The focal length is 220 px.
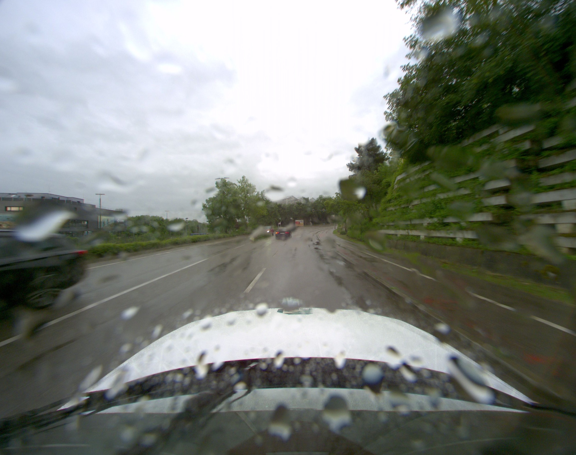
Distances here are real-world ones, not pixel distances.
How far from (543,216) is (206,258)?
11745 millimetres

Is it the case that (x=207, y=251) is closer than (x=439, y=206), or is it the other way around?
(x=439, y=206)

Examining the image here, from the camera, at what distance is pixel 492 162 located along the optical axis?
290 inches

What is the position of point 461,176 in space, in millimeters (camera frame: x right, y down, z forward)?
(6981, -2008, 8906)

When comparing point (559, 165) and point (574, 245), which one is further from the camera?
point (559, 165)

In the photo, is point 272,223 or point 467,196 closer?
point 467,196

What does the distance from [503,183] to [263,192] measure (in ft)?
154

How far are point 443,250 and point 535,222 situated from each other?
278cm

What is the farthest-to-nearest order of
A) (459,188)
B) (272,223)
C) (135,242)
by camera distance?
(272,223)
(135,242)
(459,188)

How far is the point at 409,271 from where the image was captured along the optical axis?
652cm

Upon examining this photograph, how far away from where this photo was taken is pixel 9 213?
63425 millimetres

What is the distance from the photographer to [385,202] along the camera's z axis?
54.5 ft

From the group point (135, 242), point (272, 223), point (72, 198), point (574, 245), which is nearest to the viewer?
point (574, 245)

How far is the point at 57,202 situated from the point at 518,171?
104 m

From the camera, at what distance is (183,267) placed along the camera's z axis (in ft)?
26.2

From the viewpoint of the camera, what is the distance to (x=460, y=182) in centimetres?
896

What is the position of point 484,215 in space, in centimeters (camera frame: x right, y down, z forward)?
(627, -34, 703)

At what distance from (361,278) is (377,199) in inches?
943

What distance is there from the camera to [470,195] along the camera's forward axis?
25.4 ft

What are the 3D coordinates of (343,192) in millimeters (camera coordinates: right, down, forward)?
(5901, -3777, 24800)

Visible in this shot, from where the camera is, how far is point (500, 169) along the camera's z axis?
23.8 feet

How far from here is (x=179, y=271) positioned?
24.1ft

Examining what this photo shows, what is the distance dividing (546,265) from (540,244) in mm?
1396
